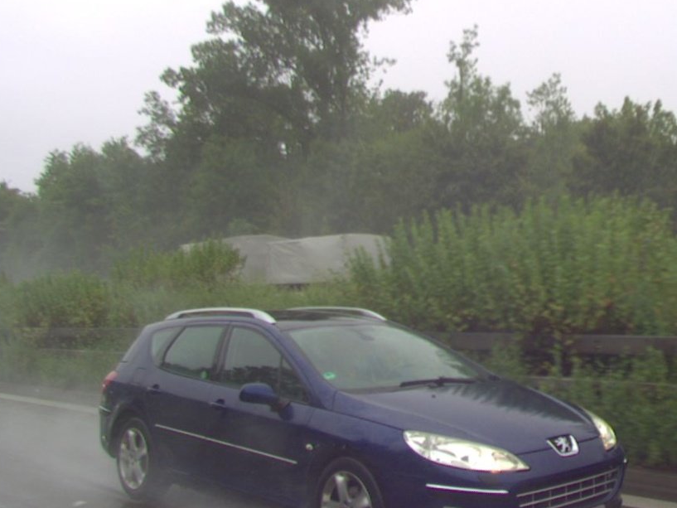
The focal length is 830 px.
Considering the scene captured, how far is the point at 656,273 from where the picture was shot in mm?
7301

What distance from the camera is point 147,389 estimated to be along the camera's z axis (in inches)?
267

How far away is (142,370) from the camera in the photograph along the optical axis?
691cm

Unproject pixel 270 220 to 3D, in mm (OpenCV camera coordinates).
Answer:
(-4559, -2238, 60911)

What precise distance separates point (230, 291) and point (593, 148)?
71.8ft

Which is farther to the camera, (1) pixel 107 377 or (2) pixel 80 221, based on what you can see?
(2) pixel 80 221

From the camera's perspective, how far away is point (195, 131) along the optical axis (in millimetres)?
82618

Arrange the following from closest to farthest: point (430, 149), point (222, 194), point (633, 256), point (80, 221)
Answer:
point (633, 256) → point (430, 149) → point (222, 194) → point (80, 221)

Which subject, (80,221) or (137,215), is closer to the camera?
(137,215)

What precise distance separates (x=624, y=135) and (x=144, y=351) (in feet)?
95.7

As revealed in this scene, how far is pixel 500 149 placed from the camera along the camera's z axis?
133 ft

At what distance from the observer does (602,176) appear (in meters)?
31.8

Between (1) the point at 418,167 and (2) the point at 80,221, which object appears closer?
(1) the point at 418,167

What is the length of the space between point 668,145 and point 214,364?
86.5 ft

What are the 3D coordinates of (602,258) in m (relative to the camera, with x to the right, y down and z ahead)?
(2.65, 0.04, 8.01)

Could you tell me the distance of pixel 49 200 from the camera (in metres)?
85.8

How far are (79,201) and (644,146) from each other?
196 feet

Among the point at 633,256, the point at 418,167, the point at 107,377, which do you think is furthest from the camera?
the point at 418,167

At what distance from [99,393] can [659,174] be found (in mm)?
28449

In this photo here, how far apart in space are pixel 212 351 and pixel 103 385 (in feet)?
4.30

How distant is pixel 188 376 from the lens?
254 inches

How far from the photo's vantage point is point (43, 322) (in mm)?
18223

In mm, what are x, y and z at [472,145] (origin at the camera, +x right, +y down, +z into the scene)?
(6841, -5380, 41725)
